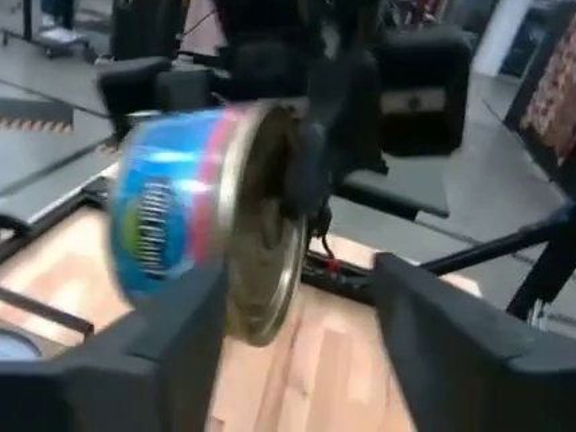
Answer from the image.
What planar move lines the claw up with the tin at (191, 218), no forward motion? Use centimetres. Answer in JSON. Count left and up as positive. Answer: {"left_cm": 3.0, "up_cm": 0.8}
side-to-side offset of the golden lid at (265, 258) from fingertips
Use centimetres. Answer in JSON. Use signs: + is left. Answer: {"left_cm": 0.9}
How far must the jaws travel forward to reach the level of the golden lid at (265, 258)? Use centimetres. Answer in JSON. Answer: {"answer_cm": 3.7}
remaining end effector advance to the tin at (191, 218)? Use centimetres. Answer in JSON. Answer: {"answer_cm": 1.6}
